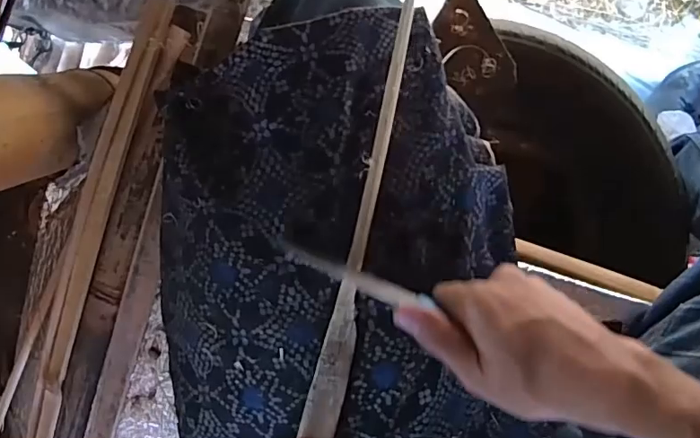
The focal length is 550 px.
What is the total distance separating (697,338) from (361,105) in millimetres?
344

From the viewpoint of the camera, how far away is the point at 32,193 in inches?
18.71

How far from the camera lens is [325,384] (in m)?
0.316

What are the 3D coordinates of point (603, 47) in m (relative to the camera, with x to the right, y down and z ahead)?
(0.469, -0.299, 0.897)

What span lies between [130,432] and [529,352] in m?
0.408

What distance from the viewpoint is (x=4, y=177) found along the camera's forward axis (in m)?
0.289

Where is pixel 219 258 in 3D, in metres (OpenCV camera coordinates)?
(-0.080, 0.025, 0.332)

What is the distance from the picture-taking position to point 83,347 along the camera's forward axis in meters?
0.457

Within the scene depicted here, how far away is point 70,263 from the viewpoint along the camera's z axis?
43.5 cm

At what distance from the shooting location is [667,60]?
0.927 m

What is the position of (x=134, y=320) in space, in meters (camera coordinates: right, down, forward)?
(-0.187, 0.092, 0.455)

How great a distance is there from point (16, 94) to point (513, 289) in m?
0.318

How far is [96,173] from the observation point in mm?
409

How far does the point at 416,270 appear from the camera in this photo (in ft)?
1.108

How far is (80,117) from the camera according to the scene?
360 mm
